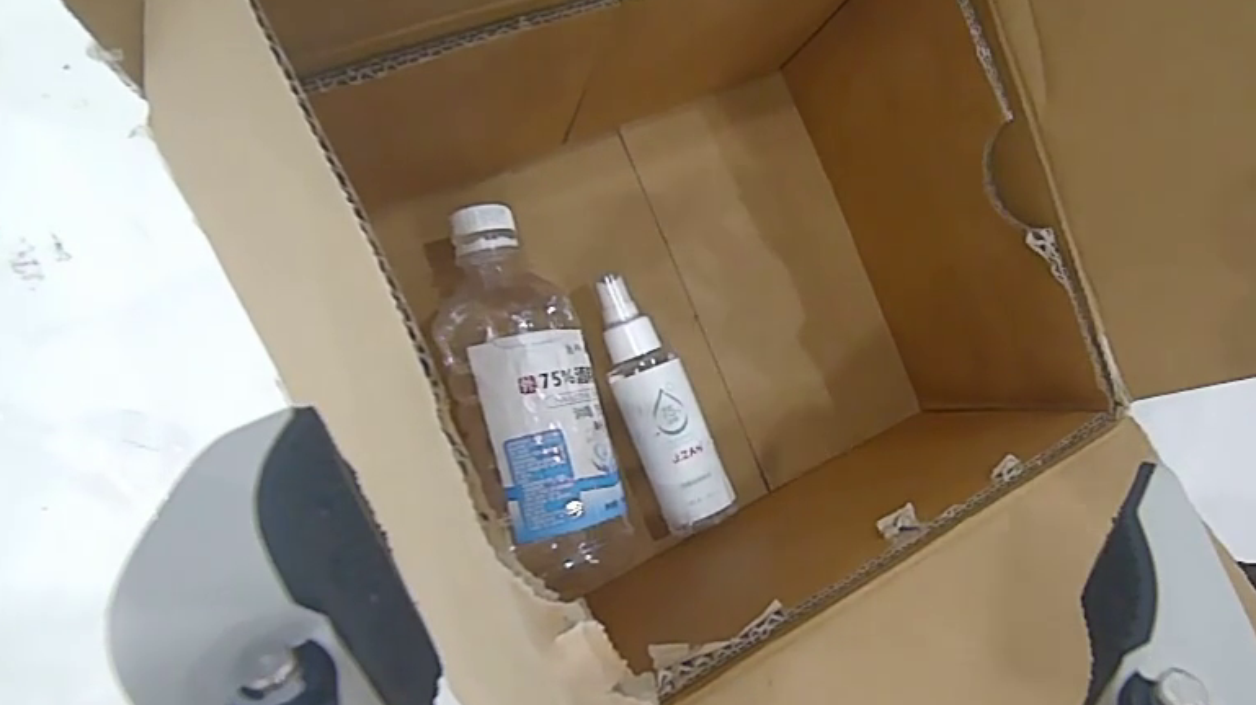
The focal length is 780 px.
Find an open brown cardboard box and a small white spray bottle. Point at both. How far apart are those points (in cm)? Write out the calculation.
Open brown cardboard box: pixel (918, 221), depth ≈ 42.2 cm
Small white spray bottle: pixel (662, 433), depth ≈ 40.6 cm
Difference in the image plane ≈ 17.9 cm
Depth difference = 42.2 − 40.6 = 1.6 cm
Total distance = √(difference in the image plane² + depth difference²) = √(17.9² + 1.6²) = 18.0 cm
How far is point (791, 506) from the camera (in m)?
0.416
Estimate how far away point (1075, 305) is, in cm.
35.1
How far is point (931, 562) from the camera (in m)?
0.310
